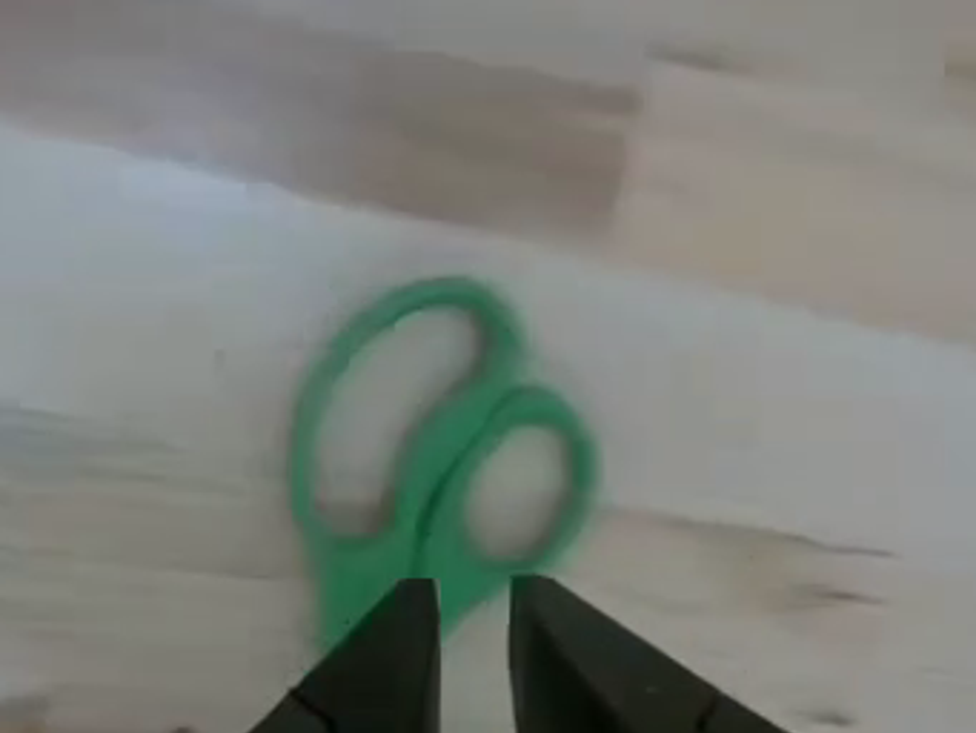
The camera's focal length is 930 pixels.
> how far do the fingers have to go forward to get to the scissors near (425,548)
In millimetres, please. Reply in plain English.
The scissors near (425,548) lies ahead of the gripper tips, along the gripper axis, by 52 mm.
> Estimate how far the scissors near (425,548) sits to the left or right of the gripper tips. In millimetres, please. Reply in plain English.
Laterally, the scissors near (425,548) lies away from the gripper tips by 6 mm to the left.
